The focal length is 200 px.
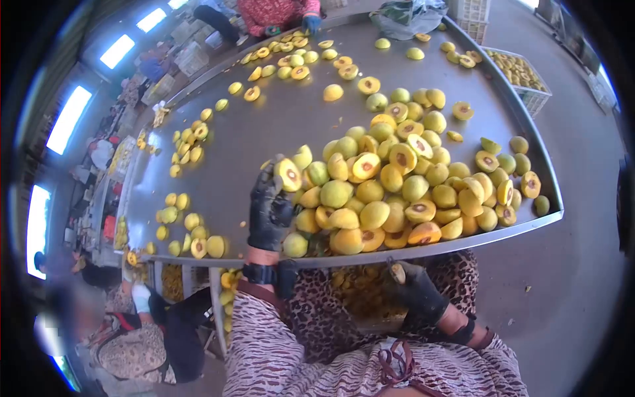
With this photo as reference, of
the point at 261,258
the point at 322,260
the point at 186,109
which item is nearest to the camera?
the point at 261,258

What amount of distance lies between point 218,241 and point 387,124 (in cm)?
57.2

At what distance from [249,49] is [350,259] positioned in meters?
1.15

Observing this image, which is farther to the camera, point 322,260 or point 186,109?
point 186,109

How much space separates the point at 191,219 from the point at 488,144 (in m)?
0.91

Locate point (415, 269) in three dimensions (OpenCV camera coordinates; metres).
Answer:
(0.159, 0.112, 0.316)

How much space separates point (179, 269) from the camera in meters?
0.80

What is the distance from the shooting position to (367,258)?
393mm

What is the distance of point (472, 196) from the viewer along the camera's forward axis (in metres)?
0.32

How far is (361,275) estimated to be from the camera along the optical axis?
24.10 inches

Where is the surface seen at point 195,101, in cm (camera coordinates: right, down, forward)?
(-74.8, -59.7, 88.9)

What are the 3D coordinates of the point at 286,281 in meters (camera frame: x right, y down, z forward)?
(-0.066, 0.136, 0.337)

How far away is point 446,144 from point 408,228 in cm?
25.8

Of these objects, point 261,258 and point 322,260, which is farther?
point 322,260

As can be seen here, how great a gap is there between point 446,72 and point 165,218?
1.20 meters

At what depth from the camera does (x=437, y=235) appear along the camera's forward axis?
339mm

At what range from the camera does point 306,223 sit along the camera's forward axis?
17.97 inches

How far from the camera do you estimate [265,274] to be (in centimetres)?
33.5

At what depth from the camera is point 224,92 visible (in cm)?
80.0

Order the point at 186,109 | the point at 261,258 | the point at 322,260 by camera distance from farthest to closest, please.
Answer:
the point at 186,109
the point at 322,260
the point at 261,258

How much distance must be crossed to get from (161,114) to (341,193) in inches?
59.40

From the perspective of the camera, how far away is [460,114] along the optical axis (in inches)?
16.88
